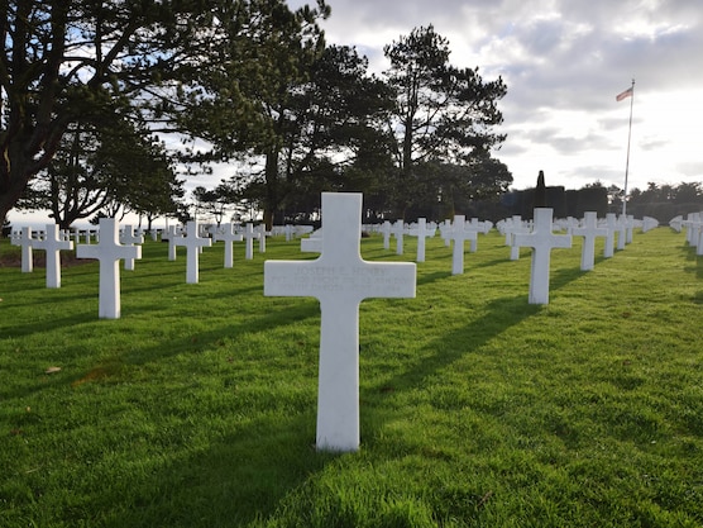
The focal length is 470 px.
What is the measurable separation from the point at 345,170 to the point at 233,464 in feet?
73.9

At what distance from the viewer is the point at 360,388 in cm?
378

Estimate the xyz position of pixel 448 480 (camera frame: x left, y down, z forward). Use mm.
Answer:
(-502, 1123, 2456)

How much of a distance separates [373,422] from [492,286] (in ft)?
20.2

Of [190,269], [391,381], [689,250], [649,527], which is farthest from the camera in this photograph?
[689,250]

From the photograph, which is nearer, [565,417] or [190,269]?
[565,417]

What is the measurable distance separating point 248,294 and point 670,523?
22.6 feet

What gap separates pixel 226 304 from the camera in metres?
7.29

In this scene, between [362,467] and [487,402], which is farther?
[487,402]

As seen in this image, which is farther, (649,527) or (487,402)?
(487,402)

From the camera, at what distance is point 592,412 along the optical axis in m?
3.33

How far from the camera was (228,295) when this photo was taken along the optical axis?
8135 mm

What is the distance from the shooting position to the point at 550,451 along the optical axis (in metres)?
2.79

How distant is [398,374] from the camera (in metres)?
4.15

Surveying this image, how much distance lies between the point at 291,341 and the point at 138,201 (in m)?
14.3

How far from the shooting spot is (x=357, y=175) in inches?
948

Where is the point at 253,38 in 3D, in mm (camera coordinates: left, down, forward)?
(2269, -5204, 10868)

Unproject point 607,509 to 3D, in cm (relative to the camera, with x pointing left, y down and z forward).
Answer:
(-123, 118, 228)

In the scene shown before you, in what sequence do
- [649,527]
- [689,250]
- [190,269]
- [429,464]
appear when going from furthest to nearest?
1. [689,250]
2. [190,269]
3. [429,464]
4. [649,527]

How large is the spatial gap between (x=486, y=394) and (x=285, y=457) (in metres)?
1.71

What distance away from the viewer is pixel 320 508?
7.20 ft

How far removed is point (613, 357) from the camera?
450 centimetres

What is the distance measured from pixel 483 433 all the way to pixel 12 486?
2.67 m
